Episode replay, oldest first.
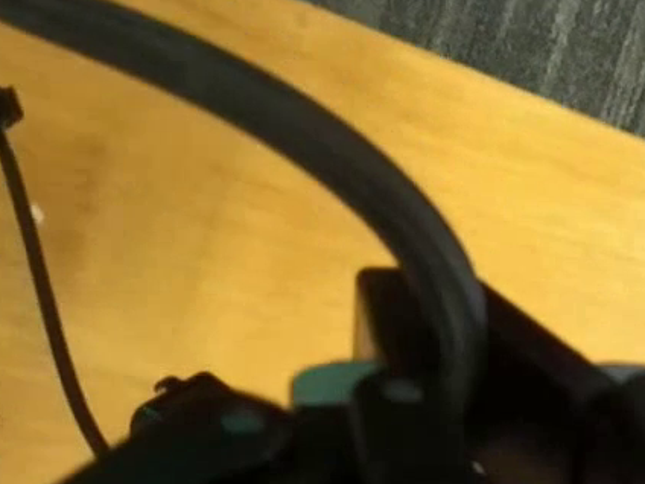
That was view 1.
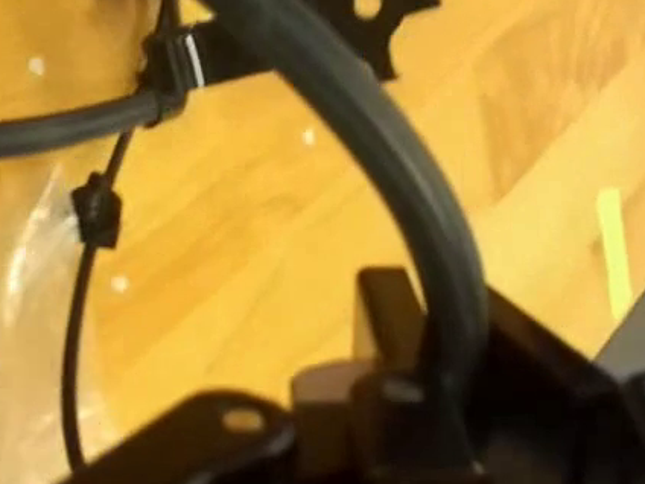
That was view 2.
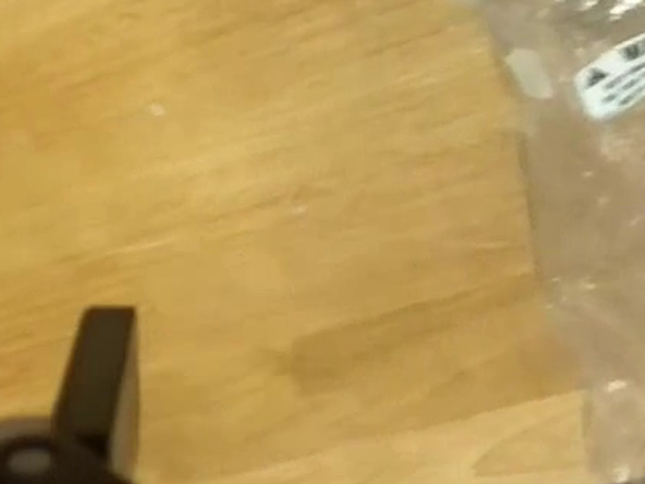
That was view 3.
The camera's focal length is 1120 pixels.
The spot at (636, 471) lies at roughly 0.582 m from the camera.
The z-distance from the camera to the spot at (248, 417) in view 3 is 0.565 m.
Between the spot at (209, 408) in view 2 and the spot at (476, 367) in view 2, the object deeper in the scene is the spot at (476, 367) in view 2.
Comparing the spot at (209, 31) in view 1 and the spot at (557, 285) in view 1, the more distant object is the spot at (557, 285) in view 1.
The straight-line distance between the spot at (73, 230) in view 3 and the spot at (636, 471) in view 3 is 0.310 m.
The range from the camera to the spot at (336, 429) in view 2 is 0.128 m.
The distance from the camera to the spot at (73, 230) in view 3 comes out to 0.499 m.
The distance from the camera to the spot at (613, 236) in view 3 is 0.500 m.
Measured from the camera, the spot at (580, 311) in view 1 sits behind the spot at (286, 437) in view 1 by 0.348 m.
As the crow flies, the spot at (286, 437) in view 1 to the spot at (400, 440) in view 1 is 0.012 m.
